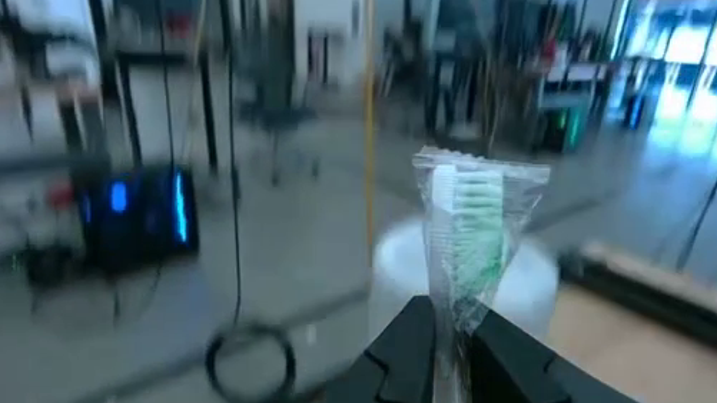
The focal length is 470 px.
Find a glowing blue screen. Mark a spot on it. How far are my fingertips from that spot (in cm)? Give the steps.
Where the fingertips would meet: pixel (441, 312), depth: about 11.0 cm
Glowing blue screen: pixel (138, 212), depth: about 214.9 cm
Ahead = object depth - fingertip depth = 214.9 - 11.0 = 203.9 cm
Right of the fingertips: about -122.6 cm
Down from the fingertips: about -11.0 cm
Total distance = sqrt(ahead^2 + right^2 + down^2) = sqrt(203.9^2 + (-122.6)^2 + (-11.0)^2) = 238.2 cm
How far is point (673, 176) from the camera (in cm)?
412.7
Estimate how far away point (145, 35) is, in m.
2.602
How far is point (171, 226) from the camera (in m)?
2.267
